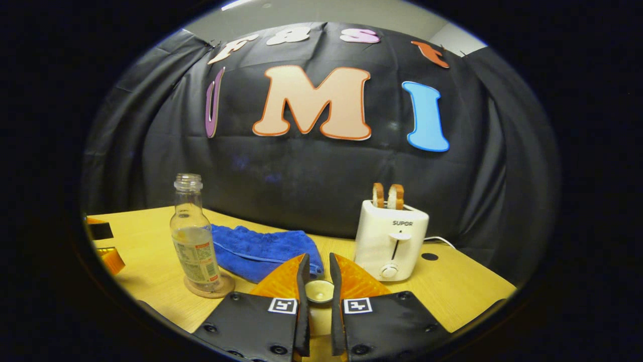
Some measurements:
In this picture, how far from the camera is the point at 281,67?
Its depth is about 43.8 centimetres.
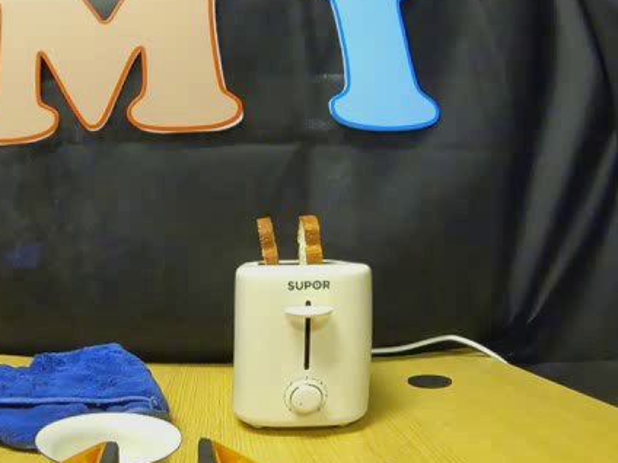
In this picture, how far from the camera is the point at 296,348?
Its depth is about 38.6 centimetres.
